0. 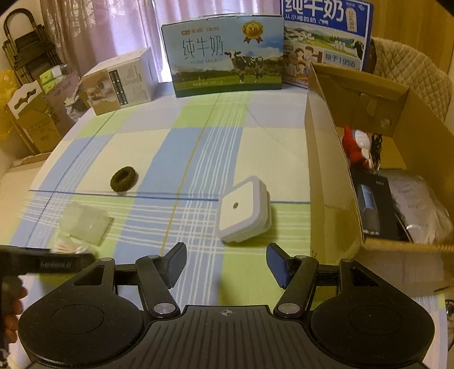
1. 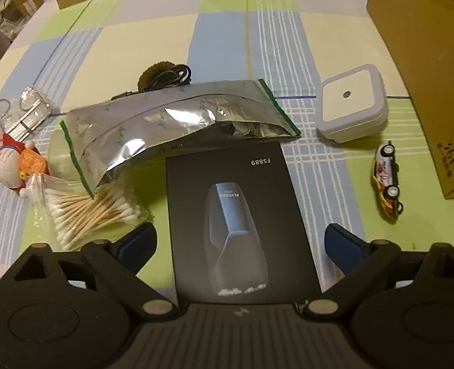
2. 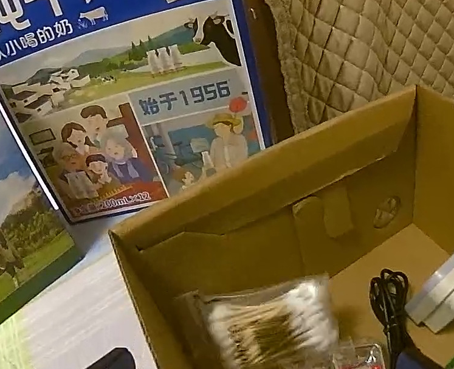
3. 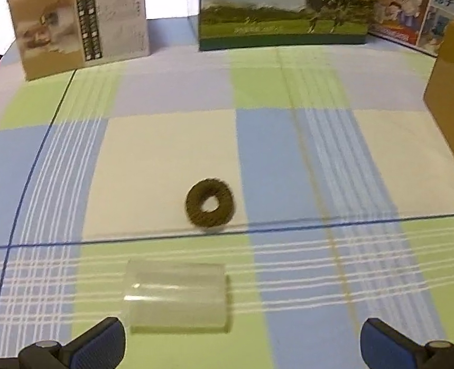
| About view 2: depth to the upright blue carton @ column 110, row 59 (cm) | 34.3 |
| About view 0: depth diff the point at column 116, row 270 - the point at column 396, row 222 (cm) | -10.4 |
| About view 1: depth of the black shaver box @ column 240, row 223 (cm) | 14.8 |
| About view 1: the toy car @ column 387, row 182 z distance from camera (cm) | 18.7 |
